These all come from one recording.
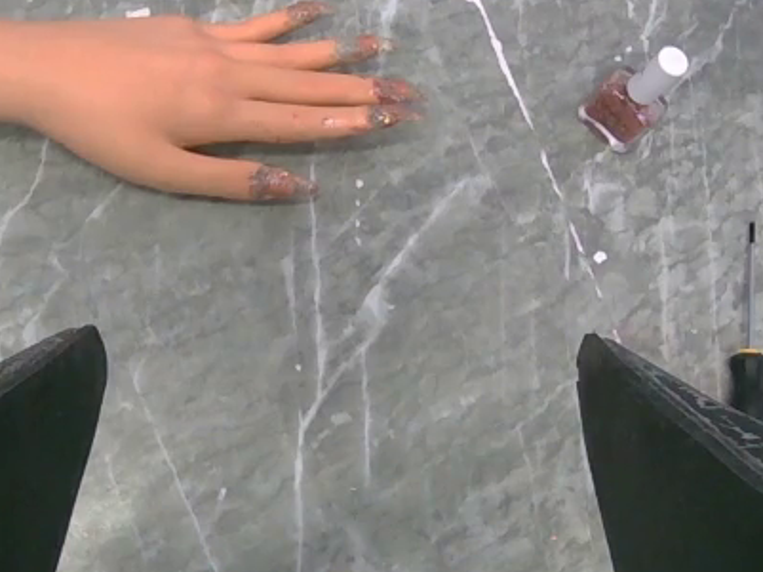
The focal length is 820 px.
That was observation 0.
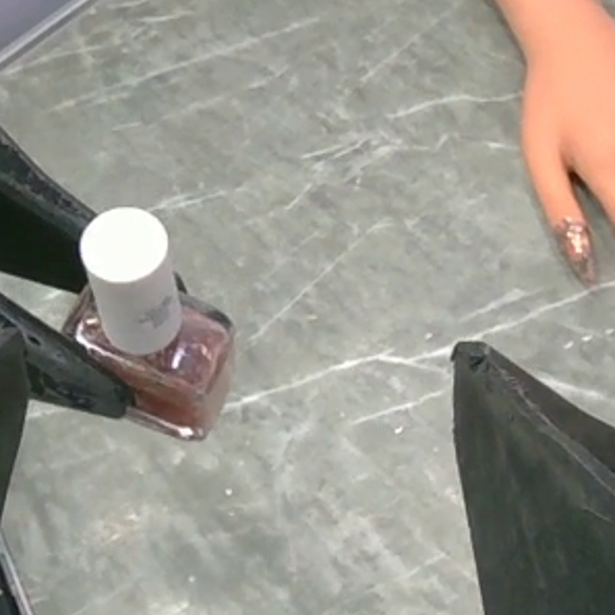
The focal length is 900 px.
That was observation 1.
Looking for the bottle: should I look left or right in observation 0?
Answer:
right
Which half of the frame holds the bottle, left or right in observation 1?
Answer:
left
